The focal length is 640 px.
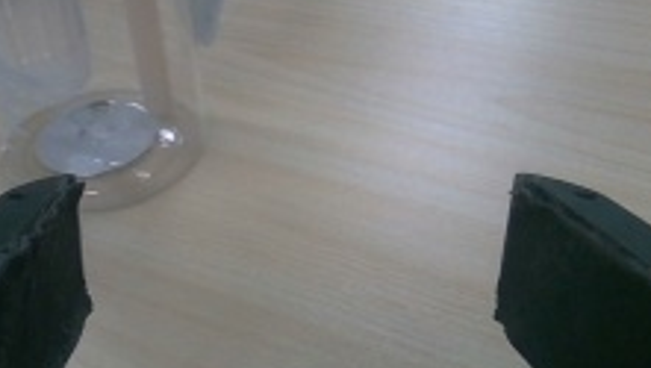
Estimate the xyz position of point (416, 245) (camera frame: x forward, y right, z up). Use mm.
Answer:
(188, 25, -18)

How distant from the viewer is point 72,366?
149 millimetres

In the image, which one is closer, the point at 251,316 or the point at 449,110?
the point at 251,316

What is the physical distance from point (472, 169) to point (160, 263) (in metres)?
0.104

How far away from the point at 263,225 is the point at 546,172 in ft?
0.305

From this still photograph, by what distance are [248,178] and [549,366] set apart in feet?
0.423

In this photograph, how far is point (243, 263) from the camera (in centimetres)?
17.8

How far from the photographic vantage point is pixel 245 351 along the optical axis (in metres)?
0.157

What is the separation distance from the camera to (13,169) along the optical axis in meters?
0.185

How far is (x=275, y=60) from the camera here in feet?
0.850

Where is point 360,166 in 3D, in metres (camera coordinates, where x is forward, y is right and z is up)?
(0.212, 0.011, 0.006)

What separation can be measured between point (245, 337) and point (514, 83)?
15.0cm

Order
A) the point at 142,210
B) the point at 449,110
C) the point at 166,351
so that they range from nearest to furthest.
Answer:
the point at 166,351
the point at 142,210
the point at 449,110

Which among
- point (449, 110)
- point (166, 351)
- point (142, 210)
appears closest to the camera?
point (166, 351)

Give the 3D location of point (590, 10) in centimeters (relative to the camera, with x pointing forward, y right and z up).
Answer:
(30.0, 11.6, 7.7)

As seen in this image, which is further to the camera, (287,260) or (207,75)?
(207,75)

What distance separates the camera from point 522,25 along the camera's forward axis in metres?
0.289

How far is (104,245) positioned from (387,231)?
8.2cm

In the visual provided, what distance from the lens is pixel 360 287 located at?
0.573 ft

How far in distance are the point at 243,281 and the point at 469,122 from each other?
106 mm

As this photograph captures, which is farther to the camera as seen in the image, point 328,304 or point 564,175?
point 564,175

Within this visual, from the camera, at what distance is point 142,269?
0.174 m

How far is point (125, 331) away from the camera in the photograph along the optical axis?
0.522 ft
